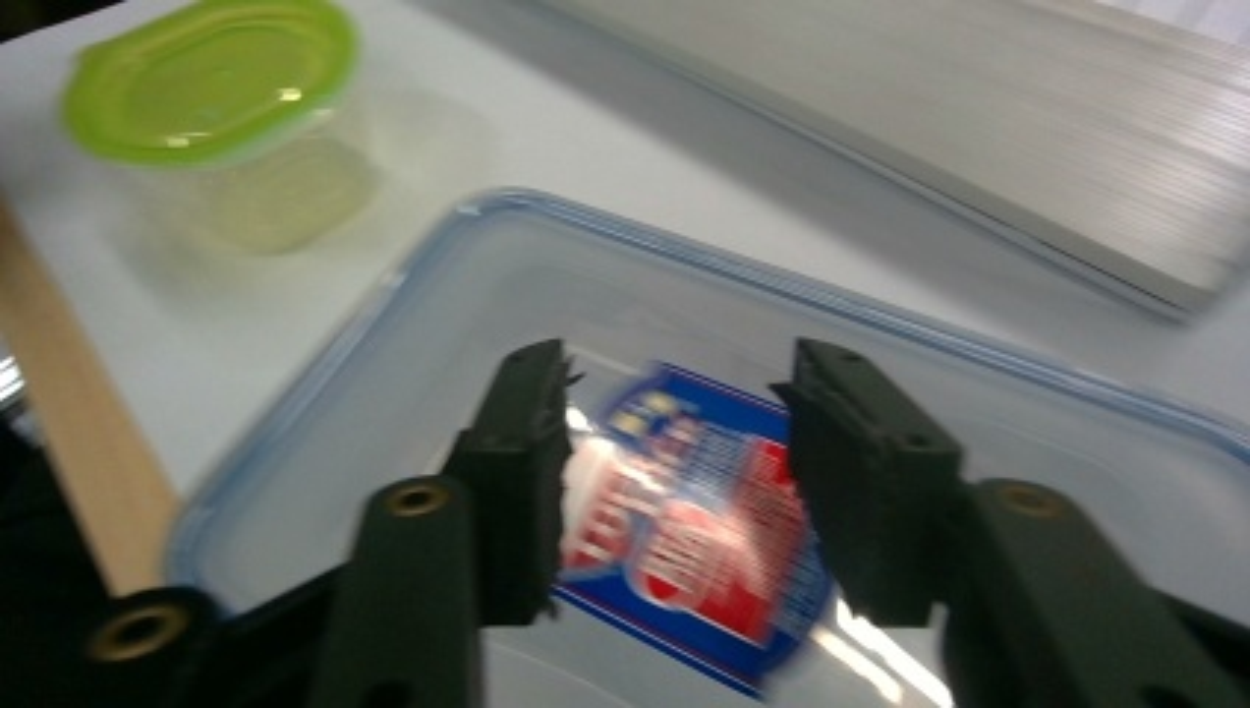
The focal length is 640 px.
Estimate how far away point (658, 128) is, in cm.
29.0
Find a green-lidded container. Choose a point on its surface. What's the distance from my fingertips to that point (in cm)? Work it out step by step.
Where the fingertips would meet: pixel (674, 390), depth ≈ 11.2 cm
Green-lidded container: pixel (204, 98), depth ≈ 22.7 cm
Forward = object depth − fingertip depth = 22.7 − 11.2 = 11.5 cm
Right of the fingertips ≈ -15.8 cm
Down from the fingertips ≈ -9.7 cm
Distance = √(forward² + right² + down²) = √(11.5² + (-15.8)² + (-9.7)²) = 21.8 cm
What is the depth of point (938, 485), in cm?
7.1
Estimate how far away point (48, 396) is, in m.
0.230
